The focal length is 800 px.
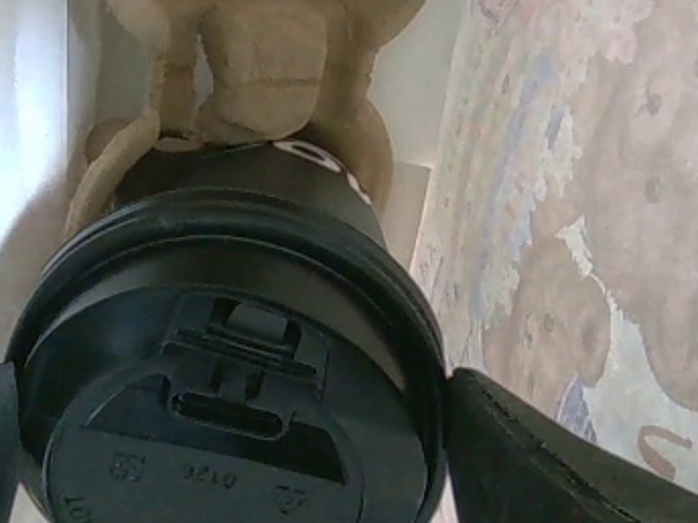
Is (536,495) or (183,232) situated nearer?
(536,495)

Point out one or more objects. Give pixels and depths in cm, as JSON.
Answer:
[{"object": "takeout coffee", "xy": [216, 489], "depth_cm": 13.4}]

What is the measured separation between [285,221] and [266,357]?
0.082 ft

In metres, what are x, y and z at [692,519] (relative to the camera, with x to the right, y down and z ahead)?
(0.035, 0.026, 0.084)

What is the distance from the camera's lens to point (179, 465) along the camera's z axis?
131 mm

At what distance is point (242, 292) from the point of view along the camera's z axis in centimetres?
12.5

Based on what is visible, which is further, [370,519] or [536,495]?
[370,519]

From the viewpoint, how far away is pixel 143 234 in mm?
137

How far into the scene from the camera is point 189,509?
0.443ft

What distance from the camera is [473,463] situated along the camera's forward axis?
0.432 feet

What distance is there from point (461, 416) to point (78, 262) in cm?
7.2

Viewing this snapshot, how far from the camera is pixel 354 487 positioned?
13.4 cm

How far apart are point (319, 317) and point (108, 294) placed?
0.03 m

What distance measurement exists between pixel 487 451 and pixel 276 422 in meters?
0.03

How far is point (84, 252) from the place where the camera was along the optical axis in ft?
0.45

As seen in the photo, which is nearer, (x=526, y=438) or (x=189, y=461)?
(x=526, y=438)

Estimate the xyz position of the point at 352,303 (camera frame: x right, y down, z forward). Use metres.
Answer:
(0.000, 0.007, 0.136)

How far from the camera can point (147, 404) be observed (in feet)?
0.42
